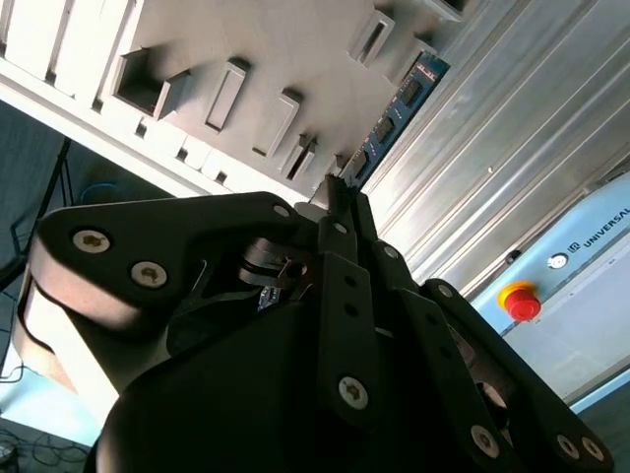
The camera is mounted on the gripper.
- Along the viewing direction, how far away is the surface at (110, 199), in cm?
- Along the camera's viewing axis, the surface at (110, 199) is 130.1 centimeters out.
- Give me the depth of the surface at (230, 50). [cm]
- From where the picture was taken, the surface at (230, 50) is about 29.7 centimeters away.
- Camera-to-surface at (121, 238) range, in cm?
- Seen from the camera, the surface at (121, 238) lies at a depth of 8.0 centimeters.
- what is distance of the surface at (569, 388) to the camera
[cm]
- The surface at (569, 388) is at a depth of 44.5 centimeters.
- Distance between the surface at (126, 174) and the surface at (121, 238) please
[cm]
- The segment joining the surface at (126, 174) and the surface at (121, 238) has a length of 131.3 centimeters.
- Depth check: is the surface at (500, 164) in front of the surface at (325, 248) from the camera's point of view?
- No
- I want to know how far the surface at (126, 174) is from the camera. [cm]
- The distance between the lens and the surface at (126, 174) is 125.0 centimeters.
